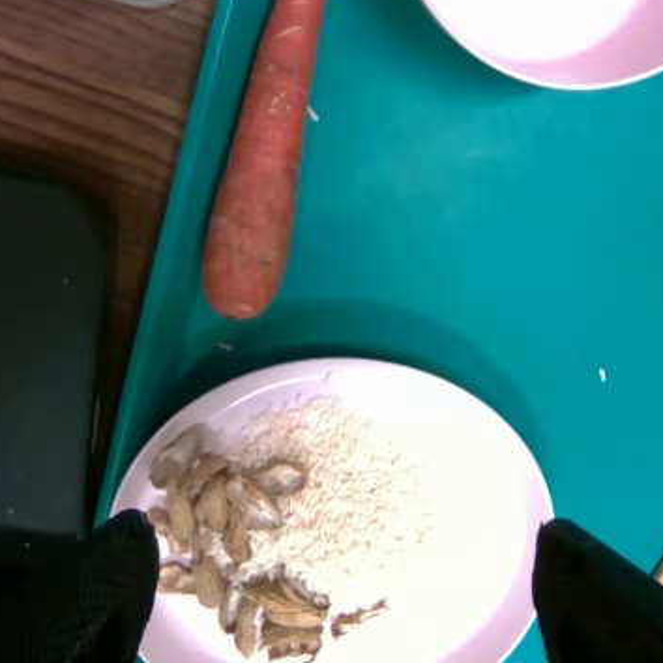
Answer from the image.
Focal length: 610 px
Operator: With col = 1 - int(2 * x / width), which index would the teal tray at (632, 231) get, column 0 or column 1?
Robot: column 0
Operator: Were the photo reflected across its horizontal midline, where would the teal tray at (632, 231) end up, left or right?
Robot: right
Operator: Is the left half of the image free of the part of the plate at (461, 617)?
Robot: yes
